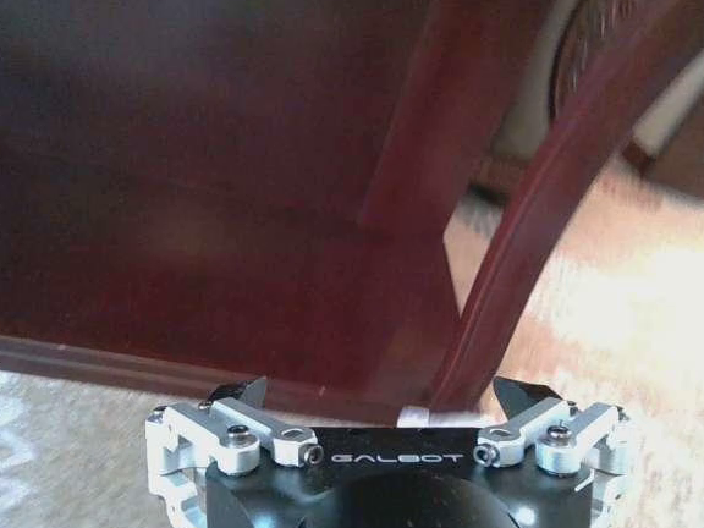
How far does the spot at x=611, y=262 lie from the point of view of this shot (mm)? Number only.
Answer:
1312
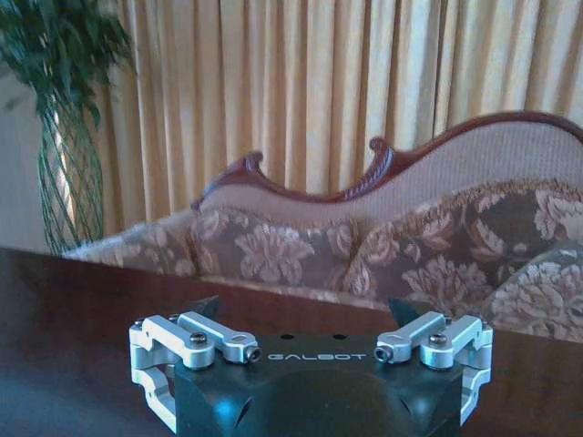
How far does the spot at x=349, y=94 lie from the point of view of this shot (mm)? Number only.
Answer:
1970
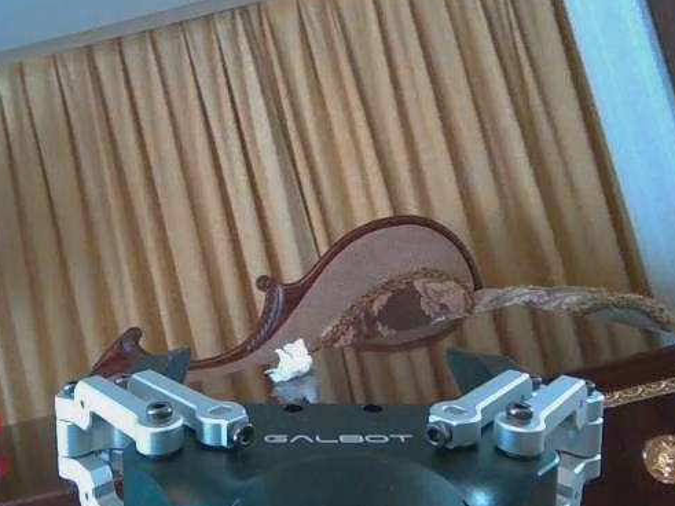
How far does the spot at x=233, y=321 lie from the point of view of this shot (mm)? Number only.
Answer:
2632
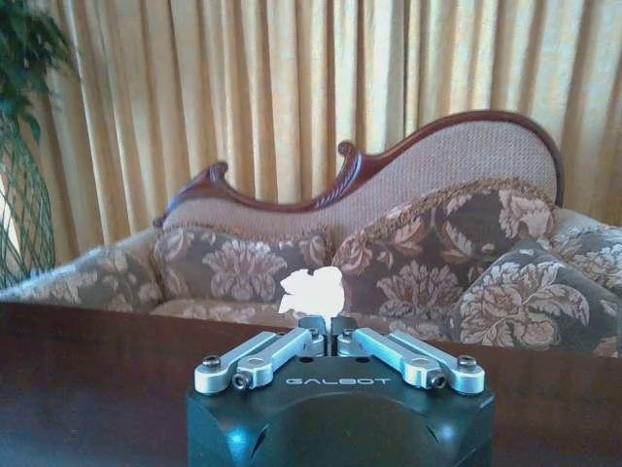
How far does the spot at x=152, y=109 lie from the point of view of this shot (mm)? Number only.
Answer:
2212
